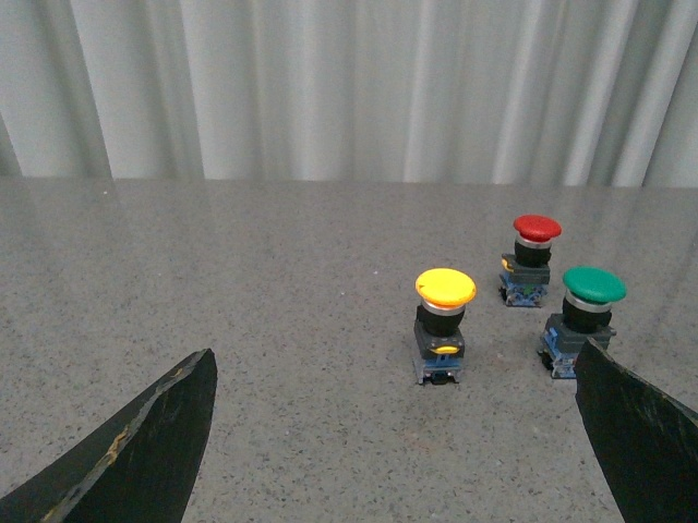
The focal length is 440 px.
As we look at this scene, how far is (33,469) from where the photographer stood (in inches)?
9.65

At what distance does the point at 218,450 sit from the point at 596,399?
225 mm

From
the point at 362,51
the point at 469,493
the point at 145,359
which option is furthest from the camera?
the point at 362,51

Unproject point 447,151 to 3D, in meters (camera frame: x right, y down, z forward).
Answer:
(0.157, -0.184, 0.688)

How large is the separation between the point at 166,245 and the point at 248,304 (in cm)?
16.6

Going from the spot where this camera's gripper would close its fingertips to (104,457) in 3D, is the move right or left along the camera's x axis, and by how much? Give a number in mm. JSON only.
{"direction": "left", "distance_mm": 46}

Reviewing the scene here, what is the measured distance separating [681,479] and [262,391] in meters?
0.26

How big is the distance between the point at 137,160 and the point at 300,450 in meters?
0.61

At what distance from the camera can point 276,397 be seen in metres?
0.29

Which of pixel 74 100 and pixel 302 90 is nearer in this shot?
pixel 302 90

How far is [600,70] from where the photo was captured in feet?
2.03

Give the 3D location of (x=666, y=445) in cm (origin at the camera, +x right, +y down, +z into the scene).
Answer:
(5.4, 3.0, 7.4)

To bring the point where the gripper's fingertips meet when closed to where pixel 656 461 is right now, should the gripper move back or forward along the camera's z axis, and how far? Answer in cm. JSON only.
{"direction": "back", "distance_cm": 2.6}

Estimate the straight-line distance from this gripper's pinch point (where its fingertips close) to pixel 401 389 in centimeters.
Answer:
21.3

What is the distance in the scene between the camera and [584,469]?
24.9 cm

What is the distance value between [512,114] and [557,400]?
485mm

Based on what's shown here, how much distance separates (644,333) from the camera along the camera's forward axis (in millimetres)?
359

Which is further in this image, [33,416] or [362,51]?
[362,51]

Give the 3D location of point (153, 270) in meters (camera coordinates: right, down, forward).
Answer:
(-0.200, 0.003, 0.444)

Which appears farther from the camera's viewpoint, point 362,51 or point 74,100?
point 74,100

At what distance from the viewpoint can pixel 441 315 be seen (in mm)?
280

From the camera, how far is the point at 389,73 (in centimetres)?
63.8

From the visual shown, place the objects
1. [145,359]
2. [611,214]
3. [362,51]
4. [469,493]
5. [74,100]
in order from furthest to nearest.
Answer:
[74,100] → [362,51] → [611,214] → [145,359] → [469,493]

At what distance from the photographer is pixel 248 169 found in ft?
2.33

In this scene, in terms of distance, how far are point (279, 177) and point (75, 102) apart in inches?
13.30

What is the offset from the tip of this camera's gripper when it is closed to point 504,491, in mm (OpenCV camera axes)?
(76, 101, 135)

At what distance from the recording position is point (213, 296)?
402 mm
